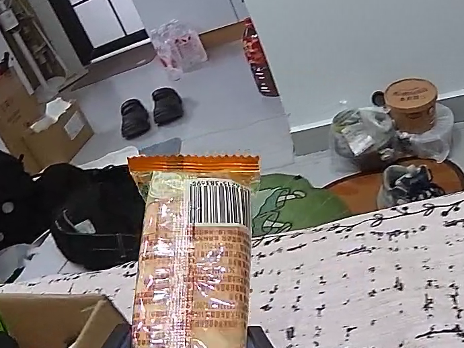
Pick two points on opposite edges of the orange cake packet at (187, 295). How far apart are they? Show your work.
True span ≈ 3.1 cm
Endpoints: (134, 293), (249, 298)
Span in the image = √((249 − 134)² + (298 − 293)²) = 115 px
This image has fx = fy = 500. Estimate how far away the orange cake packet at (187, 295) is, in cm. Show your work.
Depth = focal length × true span ÷ span in the image = 500 × 3.1 ÷ 115 = 13.5 cm
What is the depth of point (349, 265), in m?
0.346
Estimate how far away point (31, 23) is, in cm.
292.0
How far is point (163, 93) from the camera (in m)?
1.910
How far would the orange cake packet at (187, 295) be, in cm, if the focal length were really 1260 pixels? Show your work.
Depth = focal length × true span ÷ span in the image = 1260 × 3.1 ÷ 115 = 34.0 cm
